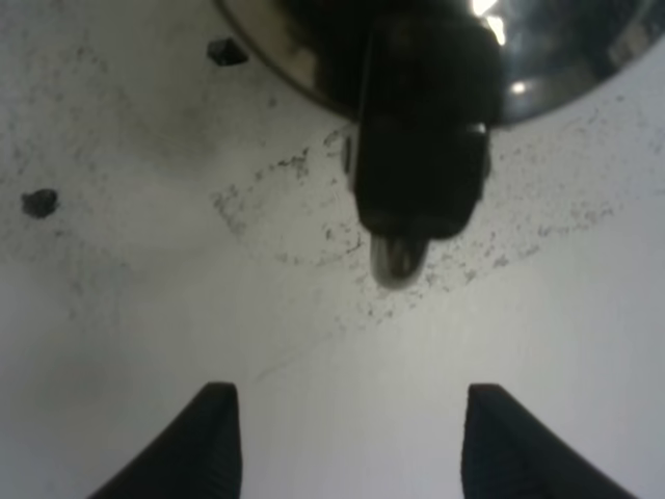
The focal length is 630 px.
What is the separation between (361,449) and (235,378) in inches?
1.93

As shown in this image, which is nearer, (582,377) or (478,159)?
(478,159)

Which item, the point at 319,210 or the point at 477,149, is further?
the point at 319,210

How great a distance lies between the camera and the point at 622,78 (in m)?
0.170

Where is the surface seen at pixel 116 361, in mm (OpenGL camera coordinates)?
(-69, -37, -205)

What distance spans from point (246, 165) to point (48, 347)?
8.9 cm

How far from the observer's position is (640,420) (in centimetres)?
20.6

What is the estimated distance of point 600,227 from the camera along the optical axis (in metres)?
0.185

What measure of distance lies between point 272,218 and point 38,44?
7.9cm

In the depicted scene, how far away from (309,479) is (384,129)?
166 mm

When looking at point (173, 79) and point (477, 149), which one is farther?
point (173, 79)

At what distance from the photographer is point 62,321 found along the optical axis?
20.1 centimetres

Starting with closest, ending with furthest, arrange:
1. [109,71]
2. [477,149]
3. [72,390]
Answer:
[477,149]
[109,71]
[72,390]

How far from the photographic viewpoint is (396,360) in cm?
20.2

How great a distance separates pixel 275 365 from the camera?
0.669 ft

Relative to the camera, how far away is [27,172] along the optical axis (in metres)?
0.185

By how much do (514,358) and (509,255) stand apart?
3.5cm

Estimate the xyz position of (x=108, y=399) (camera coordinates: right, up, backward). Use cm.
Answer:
(-7.3, -5.0, -21.0)

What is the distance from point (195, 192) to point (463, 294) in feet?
0.283

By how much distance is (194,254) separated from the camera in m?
0.192

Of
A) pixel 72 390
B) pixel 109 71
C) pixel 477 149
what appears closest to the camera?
pixel 477 149

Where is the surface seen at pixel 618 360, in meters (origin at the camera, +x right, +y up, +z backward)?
(0.090, -0.035, -0.199)

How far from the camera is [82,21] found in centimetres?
17.1
